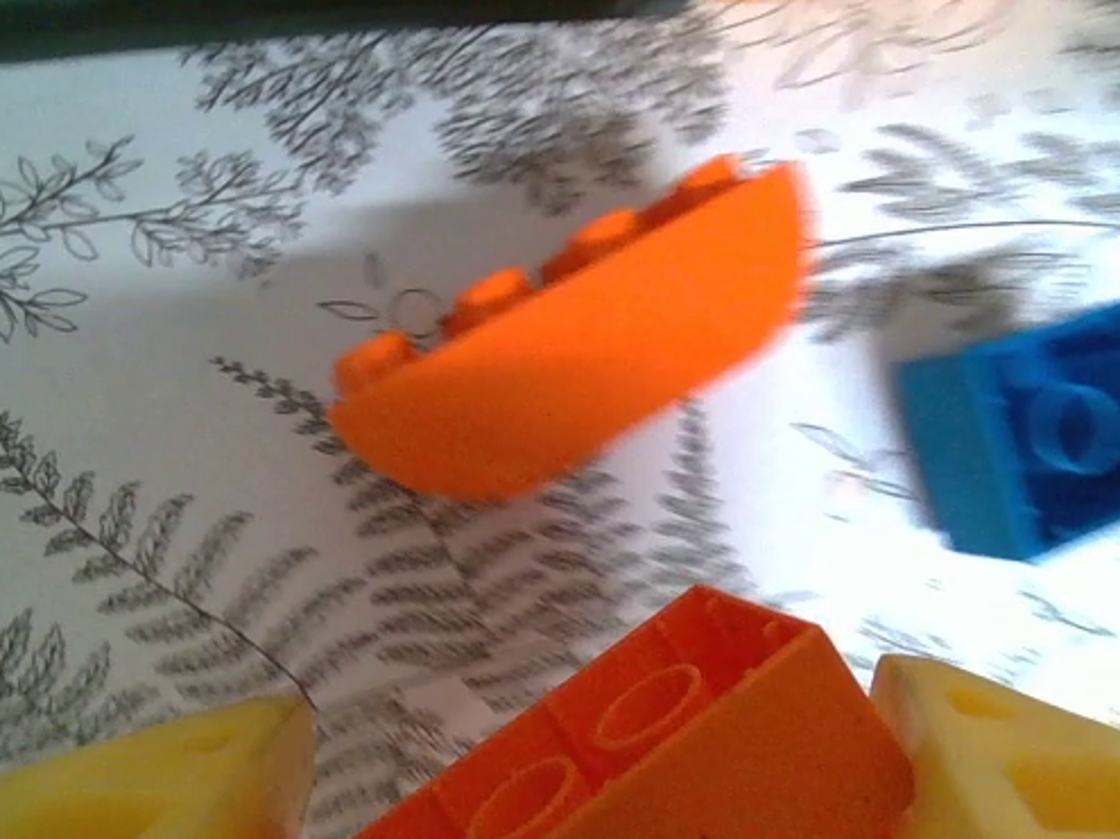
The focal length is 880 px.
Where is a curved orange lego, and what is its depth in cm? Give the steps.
Location: (578, 331)
Edges: (363, 460), (808, 228)
Size in the image = sqrt((808 - 363)^2 + (460 - 228)^2) = 502 px
True size ≈ 6.0 cm
Distance from the camera = focal length * true size / size in the image = 880 * 6.0 / 502 = 10.5 cm
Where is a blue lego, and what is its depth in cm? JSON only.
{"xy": [1041, 455], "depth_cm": 12.6}
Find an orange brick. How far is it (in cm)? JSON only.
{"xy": [612, 774], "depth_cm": 8.2}
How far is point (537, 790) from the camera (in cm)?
8.5
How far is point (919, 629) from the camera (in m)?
0.143
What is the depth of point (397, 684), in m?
0.123
